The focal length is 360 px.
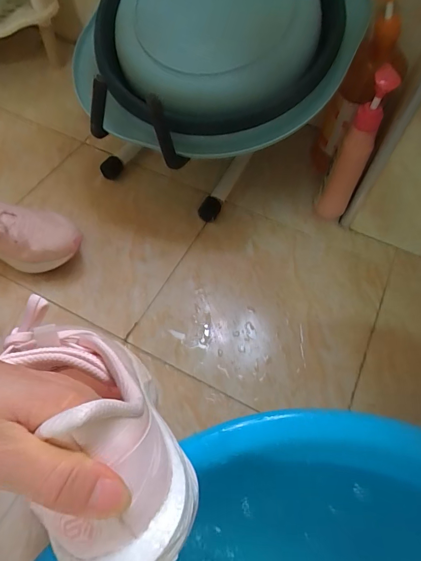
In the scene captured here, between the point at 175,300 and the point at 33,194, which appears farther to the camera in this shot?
the point at 33,194

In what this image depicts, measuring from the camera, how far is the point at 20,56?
0.79 m

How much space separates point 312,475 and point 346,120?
1.723 feet

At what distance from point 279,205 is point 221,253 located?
0.471ft

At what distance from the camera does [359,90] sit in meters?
0.61

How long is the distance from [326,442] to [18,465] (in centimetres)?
22.2

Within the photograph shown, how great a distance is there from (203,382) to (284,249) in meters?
0.26

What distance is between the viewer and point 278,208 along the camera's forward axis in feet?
2.04

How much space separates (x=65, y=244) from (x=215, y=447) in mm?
347

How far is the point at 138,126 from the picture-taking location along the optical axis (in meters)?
0.48

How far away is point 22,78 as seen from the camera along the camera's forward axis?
0.79m

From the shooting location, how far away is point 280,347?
498mm

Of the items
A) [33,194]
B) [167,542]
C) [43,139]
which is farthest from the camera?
[43,139]

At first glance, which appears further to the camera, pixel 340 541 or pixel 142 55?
pixel 142 55

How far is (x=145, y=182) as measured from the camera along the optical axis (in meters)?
0.65

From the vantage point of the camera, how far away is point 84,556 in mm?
168

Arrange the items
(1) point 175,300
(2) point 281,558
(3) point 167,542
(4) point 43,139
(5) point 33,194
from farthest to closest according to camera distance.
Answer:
(4) point 43,139 → (5) point 33,194 → (1) point 175,300 → (2) point 281,558 → (3) point 167,542

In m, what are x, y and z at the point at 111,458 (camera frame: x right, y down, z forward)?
(-0.045, 0.080, 0.161)

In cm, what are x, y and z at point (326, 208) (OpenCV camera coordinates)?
(19.5, -12.1, 60.1)

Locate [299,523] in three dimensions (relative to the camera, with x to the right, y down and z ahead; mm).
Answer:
(70, 190, 278)

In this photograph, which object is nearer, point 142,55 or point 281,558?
point 281,558

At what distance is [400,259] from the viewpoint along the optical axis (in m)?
0.58

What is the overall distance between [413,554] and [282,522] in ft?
0.34
